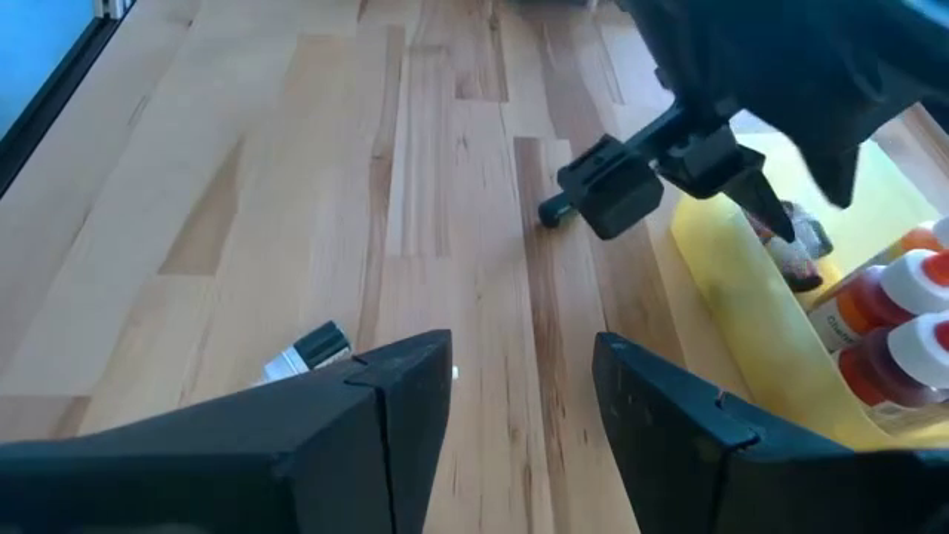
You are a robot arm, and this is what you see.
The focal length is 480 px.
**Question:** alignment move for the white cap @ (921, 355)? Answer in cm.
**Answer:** right by 16.3 centimeters and down by 4.3 centimeters

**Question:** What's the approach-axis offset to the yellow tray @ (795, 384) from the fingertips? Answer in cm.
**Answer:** 10.2 centimeters

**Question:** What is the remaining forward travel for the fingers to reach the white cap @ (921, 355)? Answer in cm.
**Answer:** 6.9 centimeters

